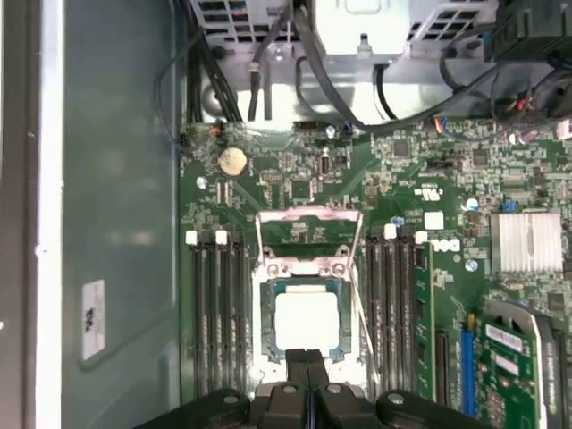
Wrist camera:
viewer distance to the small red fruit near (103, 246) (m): no small red fruit in view
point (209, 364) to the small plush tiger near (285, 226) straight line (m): no small plush tiger visible
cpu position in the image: (306, 323)
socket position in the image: (265, 308)
